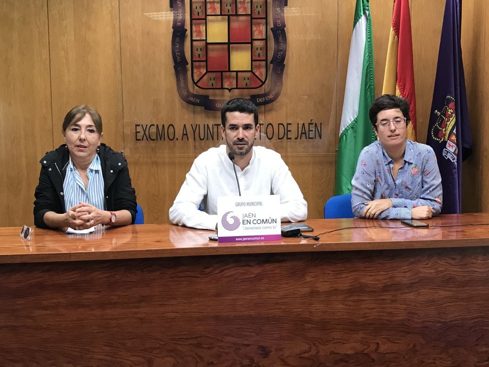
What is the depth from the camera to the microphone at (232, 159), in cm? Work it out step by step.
Opposite edges: (229, 151), (241, 194)
Physical size across the line of sight ≈ 21.6 cm
Size in the image = √((241 - 229)² + (194 - 151)²) = 45 px
Focal length ≈ 480 px
Depth = focal length · physical size / size in the image = 480 · 21.6 / 45 = 230.4 cm
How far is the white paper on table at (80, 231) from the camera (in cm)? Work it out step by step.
Opposite edges: (65, 231), (95, 230)
Physical size across the line of sight ≈ 13.0 cm
Size in the image = √((95 - 65)² + (231 - 230)²) = 30 px
Depth = focal length · physical size / size in the image = 480 · 13.0 / 30 = 208.0 cm
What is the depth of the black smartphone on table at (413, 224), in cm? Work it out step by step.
Opposite edges: (400, 221), (428, 226)
Physical size across the line of sight ≈ 12.6 cm
Size in the image = √((428 - 400)² + (226 - 221)²) = 28 px
Depth = focal length · physical size / size in the image = 480 · 12.6 / 28 = 216.0 cm
